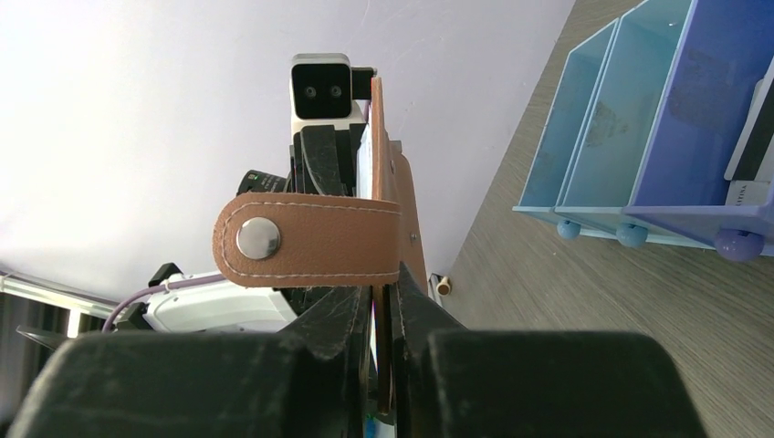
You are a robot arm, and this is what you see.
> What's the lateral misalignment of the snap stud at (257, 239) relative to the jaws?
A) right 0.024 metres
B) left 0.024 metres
B
